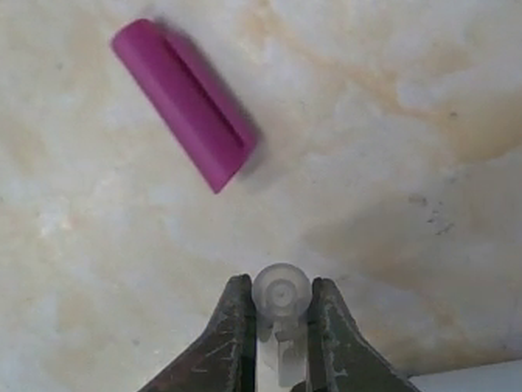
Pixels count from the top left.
**Question:** how far is the magenta cap located at (199, 111) from the small translucent cap located at (286, 282) in real life
**Answer:** 4.4 cm

**Question:** Determine the physical width of the magenta cap located at (199, 111).
**Answer:** 1.5 cm

**Question:** Let me know the length of the magenta cap located at (199, 111).
**Answer:** 4.0 cm

